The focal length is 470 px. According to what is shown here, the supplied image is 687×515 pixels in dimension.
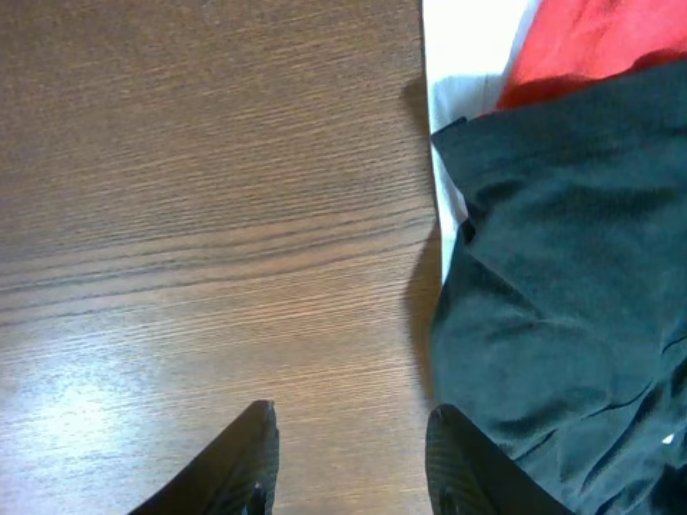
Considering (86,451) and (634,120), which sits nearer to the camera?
(634,120)

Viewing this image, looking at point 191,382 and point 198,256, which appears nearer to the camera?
point 198,256

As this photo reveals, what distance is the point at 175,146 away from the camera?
0.220 meters

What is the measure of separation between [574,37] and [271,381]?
23.2 centimetres

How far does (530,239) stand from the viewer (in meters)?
0.196

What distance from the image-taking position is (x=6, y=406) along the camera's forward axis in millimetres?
291

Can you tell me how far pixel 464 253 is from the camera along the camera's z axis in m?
0.218

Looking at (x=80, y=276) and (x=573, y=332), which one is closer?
(x=573, y=332)

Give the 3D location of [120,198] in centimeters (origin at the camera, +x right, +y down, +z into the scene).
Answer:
(-11.0, -2.9, 23.1)

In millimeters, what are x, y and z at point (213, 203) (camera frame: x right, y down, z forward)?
(-64, -27, 231)

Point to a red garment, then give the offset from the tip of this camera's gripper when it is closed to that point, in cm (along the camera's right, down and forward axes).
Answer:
[613, 45], offset (10.8, -12.1, 9.0)

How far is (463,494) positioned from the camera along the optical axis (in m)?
0.070

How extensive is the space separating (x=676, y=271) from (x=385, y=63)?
0.167m

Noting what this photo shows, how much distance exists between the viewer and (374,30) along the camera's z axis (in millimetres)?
197

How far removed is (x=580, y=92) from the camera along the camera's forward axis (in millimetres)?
189

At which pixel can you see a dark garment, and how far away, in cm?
(584,288), 20.3 cm

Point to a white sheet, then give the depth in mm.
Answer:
(463,77), 202 mm

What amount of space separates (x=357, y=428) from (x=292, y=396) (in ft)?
0.153

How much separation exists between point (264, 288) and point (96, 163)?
0.102 metres

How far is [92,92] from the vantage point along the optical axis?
0.210 meters
